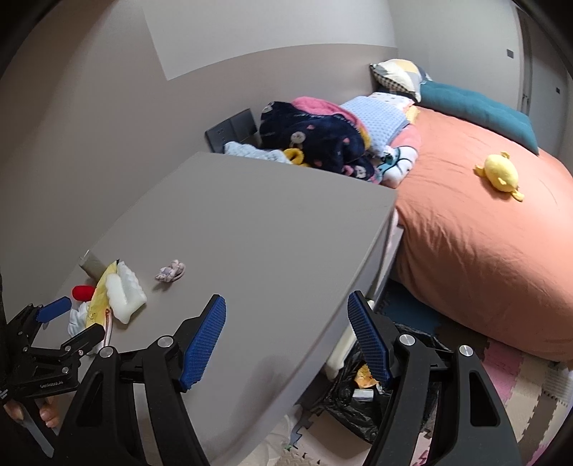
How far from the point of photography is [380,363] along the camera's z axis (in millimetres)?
70

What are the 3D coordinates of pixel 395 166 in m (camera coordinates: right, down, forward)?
(0.370, -0.253, 0.655)

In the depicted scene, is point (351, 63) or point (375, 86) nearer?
point (351, 63)

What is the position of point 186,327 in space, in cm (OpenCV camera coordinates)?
(-4.6, 3.9, 8.7)

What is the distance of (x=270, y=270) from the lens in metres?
0.23

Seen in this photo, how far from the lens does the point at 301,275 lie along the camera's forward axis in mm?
223

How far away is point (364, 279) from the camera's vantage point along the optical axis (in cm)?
26.8

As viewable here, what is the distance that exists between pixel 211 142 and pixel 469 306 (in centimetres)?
104.2

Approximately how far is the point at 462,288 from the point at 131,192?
103.4 cm

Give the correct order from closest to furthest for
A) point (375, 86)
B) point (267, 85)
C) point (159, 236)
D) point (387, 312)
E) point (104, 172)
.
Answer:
1. point (159, 236)
2. point (104, 172)
3. point (267, 85)
4. point (387, 312)
5. point (375, 86)

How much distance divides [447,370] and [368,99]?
1.12m

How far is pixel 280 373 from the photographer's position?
16.2cm

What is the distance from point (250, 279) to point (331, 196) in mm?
154

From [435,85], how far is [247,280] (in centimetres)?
196.6

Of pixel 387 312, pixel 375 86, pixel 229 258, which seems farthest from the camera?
pixel 375 86

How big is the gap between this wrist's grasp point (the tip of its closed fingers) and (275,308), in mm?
81

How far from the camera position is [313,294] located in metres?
0.20

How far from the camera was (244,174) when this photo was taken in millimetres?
379

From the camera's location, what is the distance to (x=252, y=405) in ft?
0.48

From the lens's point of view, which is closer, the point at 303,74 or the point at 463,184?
the point at 463,184

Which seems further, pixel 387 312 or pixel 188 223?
pixel 387 312

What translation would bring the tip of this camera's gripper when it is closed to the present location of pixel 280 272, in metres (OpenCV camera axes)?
(-0.007, -0.003, 0.101)

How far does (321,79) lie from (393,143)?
448 mm

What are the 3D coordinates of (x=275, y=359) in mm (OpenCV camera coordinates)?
(-10, 102, 171)

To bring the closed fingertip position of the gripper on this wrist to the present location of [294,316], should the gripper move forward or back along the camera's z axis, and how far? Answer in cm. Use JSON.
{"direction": "forward", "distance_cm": 6.6}

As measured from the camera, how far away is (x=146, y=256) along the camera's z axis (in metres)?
0.29

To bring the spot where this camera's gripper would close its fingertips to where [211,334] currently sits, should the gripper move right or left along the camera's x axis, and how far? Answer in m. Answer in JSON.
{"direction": "left", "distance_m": 0.038}
